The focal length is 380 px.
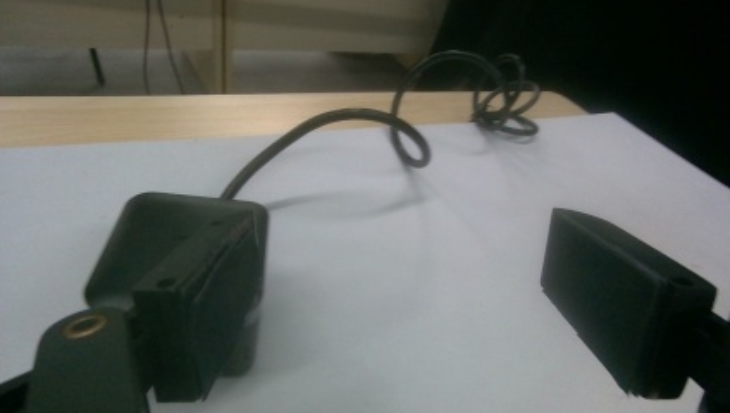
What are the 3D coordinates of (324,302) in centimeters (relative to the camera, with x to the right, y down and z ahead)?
(-2.3, 5.5, 21.4)

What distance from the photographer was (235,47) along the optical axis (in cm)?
133.0

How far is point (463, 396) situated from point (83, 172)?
0.27m

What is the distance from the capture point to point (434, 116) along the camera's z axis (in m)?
0.44

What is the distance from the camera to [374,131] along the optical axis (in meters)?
0.36

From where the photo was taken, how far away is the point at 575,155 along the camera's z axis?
1.417ft

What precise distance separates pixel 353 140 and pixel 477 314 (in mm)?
183

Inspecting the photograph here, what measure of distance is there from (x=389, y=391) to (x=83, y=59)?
1.72 m

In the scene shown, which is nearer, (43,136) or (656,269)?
(656,269)

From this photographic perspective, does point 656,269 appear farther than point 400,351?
No

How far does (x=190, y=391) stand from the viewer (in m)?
0.07

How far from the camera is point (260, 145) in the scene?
0.30 metres

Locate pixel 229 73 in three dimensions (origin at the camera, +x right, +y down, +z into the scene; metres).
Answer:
(-0.510, -0.504, 1.401)

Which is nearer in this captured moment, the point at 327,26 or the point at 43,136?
the point at 43,136

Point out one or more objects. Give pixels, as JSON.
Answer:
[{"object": "black adapter block", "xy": [173, 258]}]

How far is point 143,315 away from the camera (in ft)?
0.20

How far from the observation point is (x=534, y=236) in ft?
1.00

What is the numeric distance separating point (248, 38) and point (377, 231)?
130.2 cm
